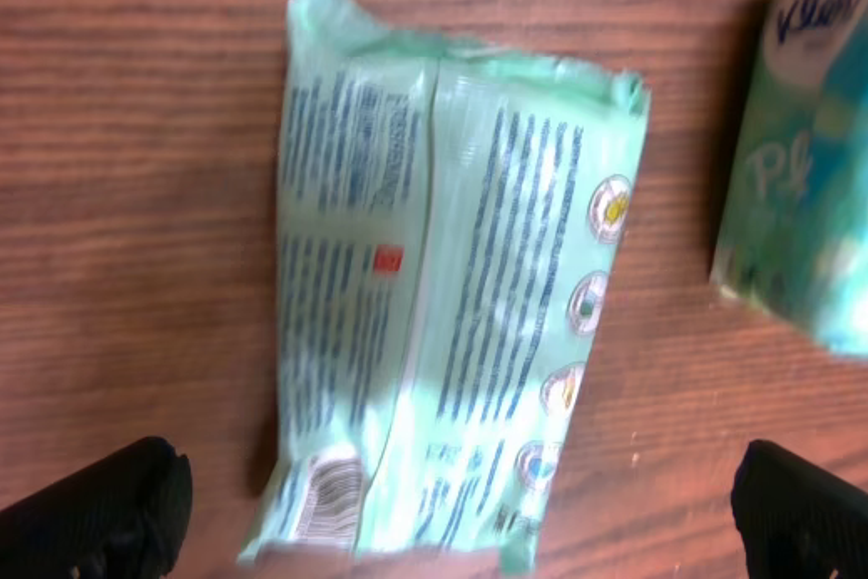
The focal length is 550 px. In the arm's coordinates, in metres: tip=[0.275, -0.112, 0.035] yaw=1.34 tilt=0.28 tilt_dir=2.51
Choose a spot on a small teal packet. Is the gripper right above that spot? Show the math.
Small teal packet: at (848, 241)
Where the gripper would land: (429, 425)
Offset right in the image ≈ 0.073 m
Offset up in the image ≈ 0.041 m
Image right, in the arm's axes = (cos(yaw), sin(yaw)) = (cos(1.34), sin(1.34)) = (0.229, 0.973)
Image up, in the arm's axes = (-sin(yaw), cos(yaw)) = (-0.973, 0.229)
Move = offset right * image right + offset up * image up = 0.073 * (0.229, 0.973) + 0.041 * (-0.973, 0.229) = (-0.023, 0.080) m
Goal = tip + move = (0.275, -0.112) + (-0.023, 0.080) = (0.252, -0.032) m
Distance to move = sqrt((-0.023)^2 + 0.080^2) = 0.083 m
Lined up (within 0.02 m)? 0.083 >= 0.02, so no
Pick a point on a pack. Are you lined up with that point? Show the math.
Pack: at (462, 143)
Where the gripper would land: (429, 425)
Offset right in the image ≈ 0.006 m
Offset up in the image ≈ 0.057 m
Image right, in the arm's axes = (cos(yaw), sin(yaw)) = (cos(1.34), sin(1.34)) = (0.229, 0.973)
Image up, in the arm's axes = (-sin(yaw), cos(yaw)) = (-0.973, 0.229)
Move = offset right * image right + offset up * image up = 0.006 * (0.229, 0.973) + 0.057 * (-0.973, 0.229) = (-0.054, 0.019) m
Goal = tip + move = (0.275, -0.112) + (-0.054, 0.019) = (0.221, -0.093) m
Distance to move = sqrt((-0.054)^2 + 0.019^2) = 0.057 m
Lined up (within 0.02 m)? 0.057 >= 0.02, so no
